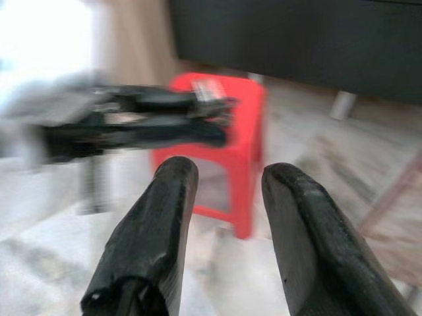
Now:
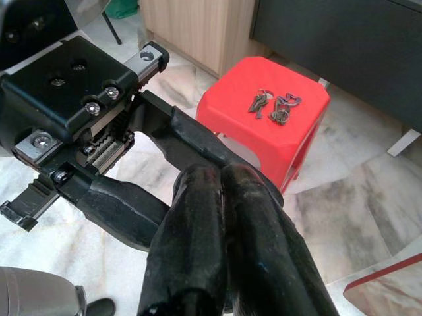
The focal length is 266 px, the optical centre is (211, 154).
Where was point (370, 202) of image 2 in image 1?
[336, 167]
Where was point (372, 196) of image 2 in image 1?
[335, 162]
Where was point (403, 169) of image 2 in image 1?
[350, 128]
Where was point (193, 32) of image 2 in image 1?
[119, 70]
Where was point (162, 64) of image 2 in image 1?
moved
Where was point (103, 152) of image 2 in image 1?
moved
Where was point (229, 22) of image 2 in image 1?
[149, 51]
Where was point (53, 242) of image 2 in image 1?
out of view
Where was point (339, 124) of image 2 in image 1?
[283, 108]
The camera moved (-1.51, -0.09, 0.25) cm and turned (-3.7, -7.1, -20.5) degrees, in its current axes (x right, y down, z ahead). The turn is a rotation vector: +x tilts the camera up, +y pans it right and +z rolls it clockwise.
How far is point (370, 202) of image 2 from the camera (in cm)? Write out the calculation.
Same point in image 1: (336, 167)
Lens distortion: small
Without the rotation = (336, 167) rotated by (3.7, 7.1, 20.5) degrees = (367, 202)
Parallax in x = 367 − 370 = -3 px, too small to triangulate
Depth by eye ≈ 98.0 cm
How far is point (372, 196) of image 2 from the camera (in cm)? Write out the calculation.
Same point in image 1: (335, 162)
Lens distortion: small
Without the rotation = (335, 162) rotated by (3.7, 7.1, 20.5) degrees = (368, 197)
Parallax in x = 368 − 372 = -4 px, too small to triangulate
Depth by eye ≈ 99.3 cm
